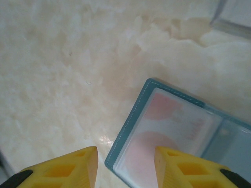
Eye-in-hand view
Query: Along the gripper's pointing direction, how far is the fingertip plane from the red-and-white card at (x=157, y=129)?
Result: roughly 48 mm
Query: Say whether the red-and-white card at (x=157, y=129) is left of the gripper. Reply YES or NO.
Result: NO
